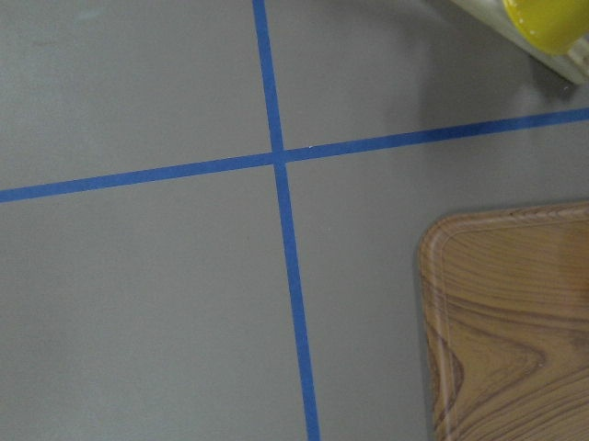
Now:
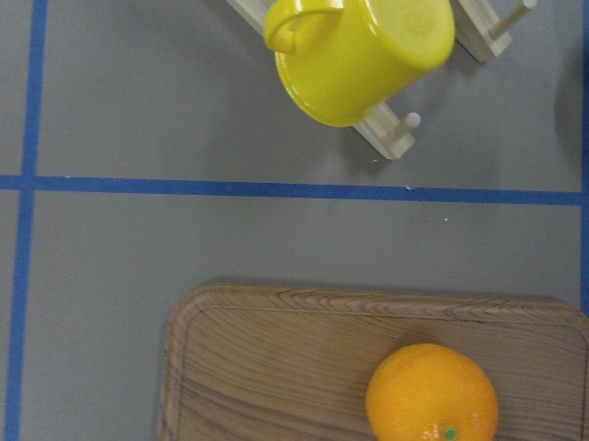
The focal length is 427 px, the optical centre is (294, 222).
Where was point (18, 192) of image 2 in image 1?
[273, 166]
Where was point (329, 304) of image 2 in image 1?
[558, 215]
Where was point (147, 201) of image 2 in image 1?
[379, 156]
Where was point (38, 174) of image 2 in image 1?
[285, 148]
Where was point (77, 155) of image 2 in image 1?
[315, 128]
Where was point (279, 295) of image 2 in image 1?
[512, 214]
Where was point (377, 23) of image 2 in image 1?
out of view
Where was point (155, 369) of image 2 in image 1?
[412, 296]
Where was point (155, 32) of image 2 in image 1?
[359, 13]
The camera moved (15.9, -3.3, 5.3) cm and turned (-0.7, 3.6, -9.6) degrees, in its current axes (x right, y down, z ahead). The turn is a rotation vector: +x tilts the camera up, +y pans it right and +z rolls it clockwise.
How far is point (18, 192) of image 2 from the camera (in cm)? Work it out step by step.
In image 1: (273, 166)
Lens distortion: small
Without the rotation = (273, 166) rotated by (0.7, -3.6, 9.6) degrees = (256, 155)
Shift in x = 256 - 18 = 238 px
Pixels from centre = 256 - 294 = -38 px
Depth = (focal length * move right - pixels from centre * move ahead) / shift = (427 * 15.9 - (-38) * 5.3) / 238 = (6789.3 - (-201.4)) / 238 = 6990.7 / 238 = 29.4 cm
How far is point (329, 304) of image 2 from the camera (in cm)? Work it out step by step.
In image 1: (558, 215)
Lens distortion: small
Without the rotation = (558, 215) rotated by (0.7, -3.6, 9.6) degrees = (520, 251)
Shift in x = 520 - 329 = 191 px
Pixels from centre = 520 - 294 = 226 px
Depth = (focal length * move right - pixels from centre * move ahead) / shift = (427 * 15.9 - 226 * 5.3) / 191 = (6789.3 - 1197.8) / 191 = 5591.5 / 191 = 29.3 cm
